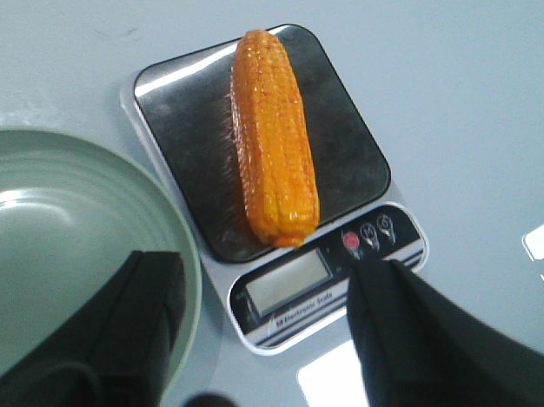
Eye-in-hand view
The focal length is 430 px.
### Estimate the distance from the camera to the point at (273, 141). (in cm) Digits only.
23.3

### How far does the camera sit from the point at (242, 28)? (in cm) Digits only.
33.5

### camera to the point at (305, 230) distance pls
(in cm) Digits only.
23.0

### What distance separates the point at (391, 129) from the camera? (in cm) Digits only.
34.6

